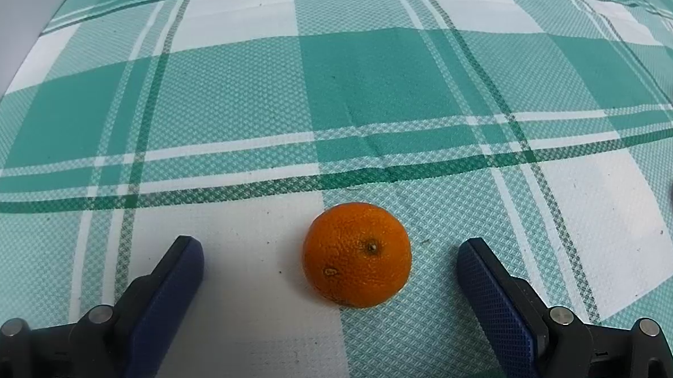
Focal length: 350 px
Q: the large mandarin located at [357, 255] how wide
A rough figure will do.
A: 3 cm.
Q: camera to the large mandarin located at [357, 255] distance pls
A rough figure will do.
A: 9 cm.
